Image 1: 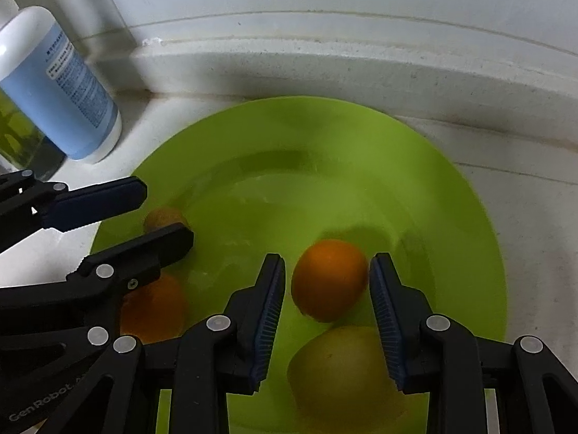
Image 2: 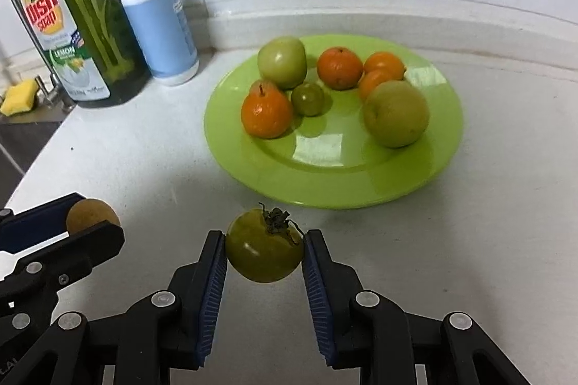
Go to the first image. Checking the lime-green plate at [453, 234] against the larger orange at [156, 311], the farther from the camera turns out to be the lime-green plate.
